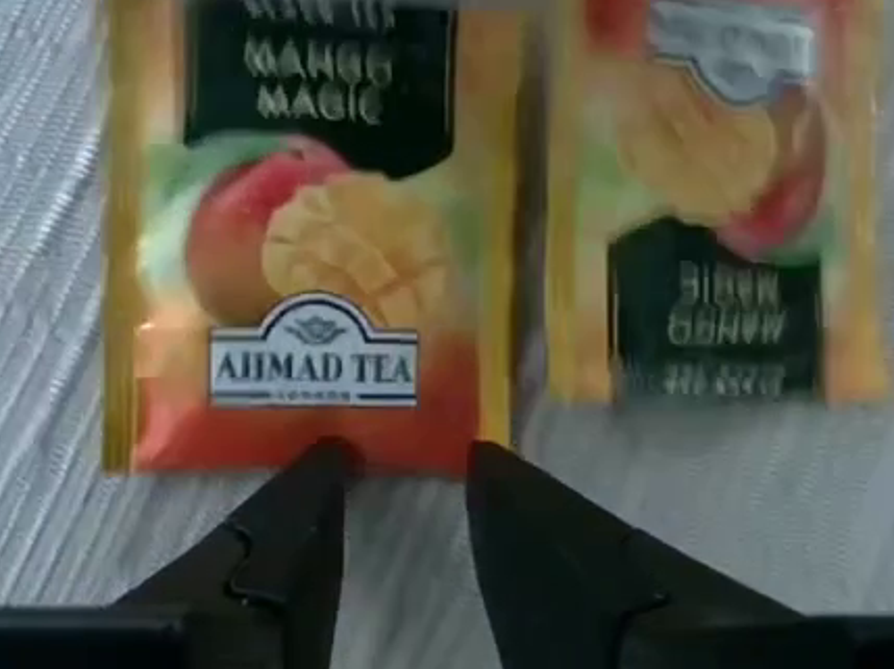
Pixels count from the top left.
### Please report the distance between the fingertips and the tea sachets seen at (x=307, y=249). Answer in millimetres.
40 mm

